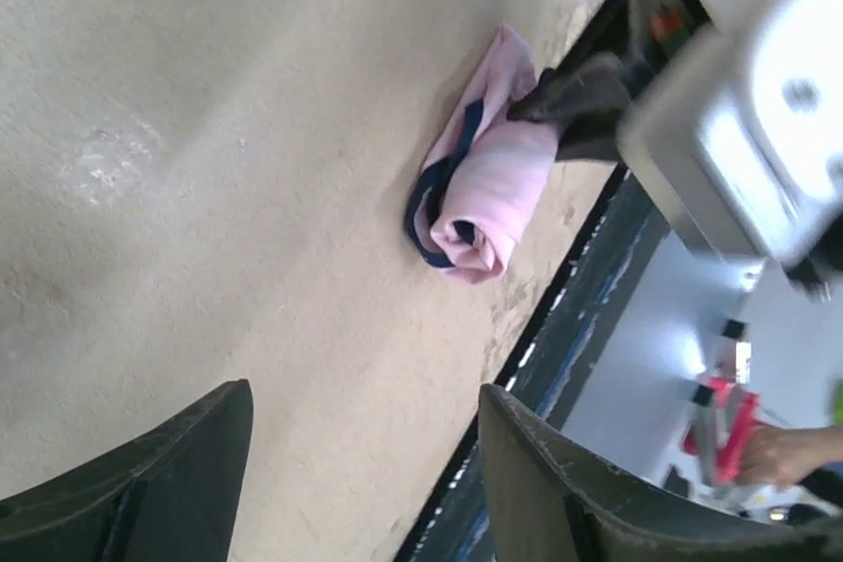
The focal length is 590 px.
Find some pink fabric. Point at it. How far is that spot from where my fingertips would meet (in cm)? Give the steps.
Where the fingertips would meet: at (363, 394), depth ≈ 14.8 cm
Pink fabric: at (503, 170), depth ≈ 25.2 cm
Forward = object depth − fingertip depth = 25.2 − 14.8 = 10.4 cm
Right of the fingertips ≈ 5.4 cm
Down from the fingertips ≈ -7.8 cm
Distance = √(forward² + right² + down²) = √(10.4² + 5.4² + (-7.8)²) = 14.1 cm
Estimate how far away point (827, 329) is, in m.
2.367
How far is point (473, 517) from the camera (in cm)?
39.6
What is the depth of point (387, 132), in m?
0.240
